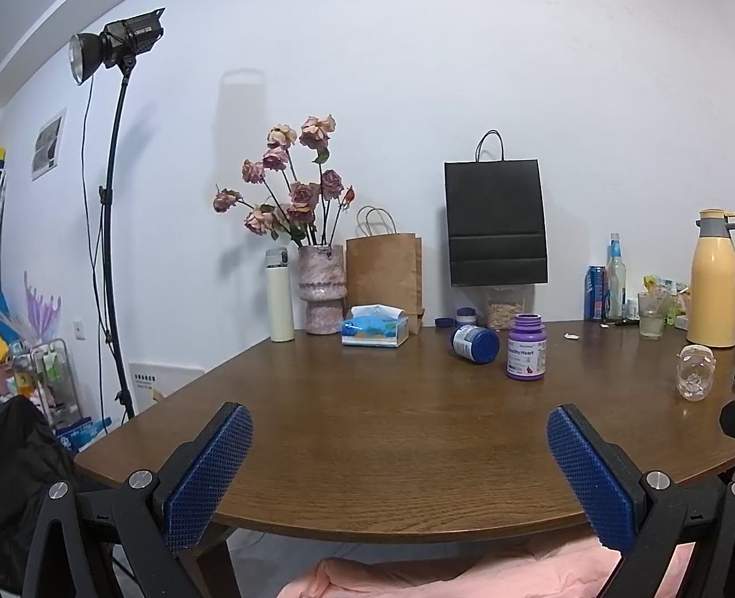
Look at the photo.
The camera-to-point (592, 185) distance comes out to 85 cm.
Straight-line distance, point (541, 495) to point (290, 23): 139 cm.
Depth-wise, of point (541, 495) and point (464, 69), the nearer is point (541, 495).
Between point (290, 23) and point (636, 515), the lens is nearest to point (636, 515).
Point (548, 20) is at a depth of 79 cm.
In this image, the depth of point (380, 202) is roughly 96 cm.
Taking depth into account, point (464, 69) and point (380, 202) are 50 cm apart.
